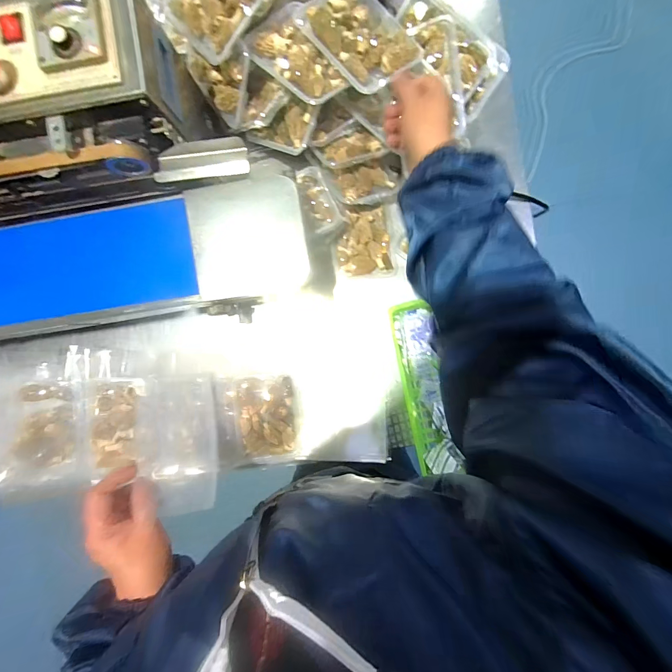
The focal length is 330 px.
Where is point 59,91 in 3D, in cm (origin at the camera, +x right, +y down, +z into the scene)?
(-30.2, -26.8, 36.4)

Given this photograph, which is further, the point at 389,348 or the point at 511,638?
the point at 389,348

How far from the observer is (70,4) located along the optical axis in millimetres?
360

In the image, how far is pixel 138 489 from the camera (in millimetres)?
373

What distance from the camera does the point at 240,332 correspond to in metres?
0.638

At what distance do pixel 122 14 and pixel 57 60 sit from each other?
87mm

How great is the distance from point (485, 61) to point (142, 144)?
513mm

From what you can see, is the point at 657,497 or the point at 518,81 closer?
the point at 657,497

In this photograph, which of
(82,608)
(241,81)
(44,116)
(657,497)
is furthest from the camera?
(241,81)

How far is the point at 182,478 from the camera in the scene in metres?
0.621

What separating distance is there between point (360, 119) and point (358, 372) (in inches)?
16.72

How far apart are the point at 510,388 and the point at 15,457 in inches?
31.04

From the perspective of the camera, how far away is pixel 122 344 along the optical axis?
25.25 inches

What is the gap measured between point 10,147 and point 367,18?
49.2 centimetres

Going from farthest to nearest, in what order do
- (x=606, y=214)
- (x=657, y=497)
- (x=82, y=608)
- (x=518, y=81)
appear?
(x=518, y=81) > (x=606, y=214) > (x=82, y=608) > (x=657, y=497)

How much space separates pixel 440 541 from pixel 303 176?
522 mm

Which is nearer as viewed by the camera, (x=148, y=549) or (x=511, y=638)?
(x=511, y=638)

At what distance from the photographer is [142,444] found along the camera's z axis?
0.565 meters

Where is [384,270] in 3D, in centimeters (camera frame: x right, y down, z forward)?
(8.9, -11.8, 60.3)

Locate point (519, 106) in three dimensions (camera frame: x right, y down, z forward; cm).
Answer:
(70.8, -88.6, 128.6)

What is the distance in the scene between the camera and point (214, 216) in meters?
0.461

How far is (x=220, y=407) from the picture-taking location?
1.909 feet

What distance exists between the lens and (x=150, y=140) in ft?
1.381
